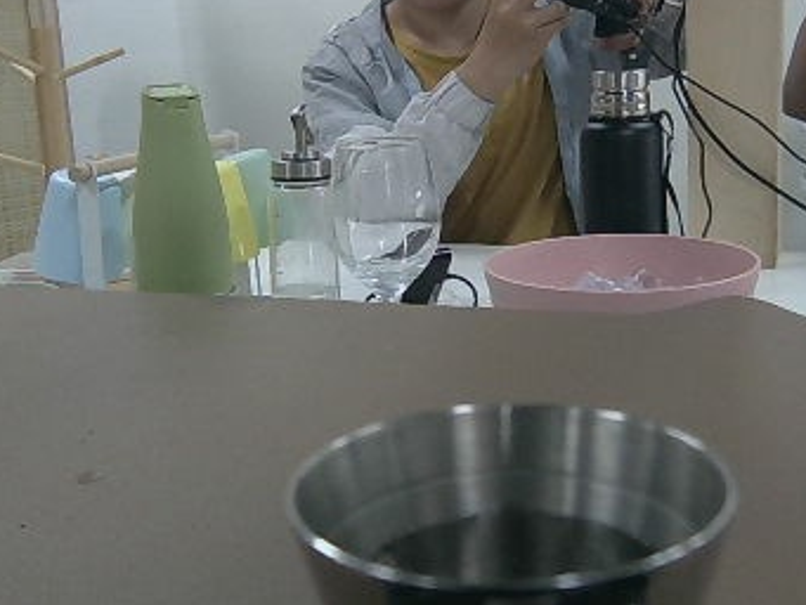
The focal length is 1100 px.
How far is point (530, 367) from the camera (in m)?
0.535
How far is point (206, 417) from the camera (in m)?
0.488
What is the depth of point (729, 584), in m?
0.324
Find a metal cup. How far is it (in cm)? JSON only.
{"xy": [509, 556], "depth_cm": 13.7}
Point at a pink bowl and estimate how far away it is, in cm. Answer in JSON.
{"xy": [596, 265], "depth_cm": 87.9}
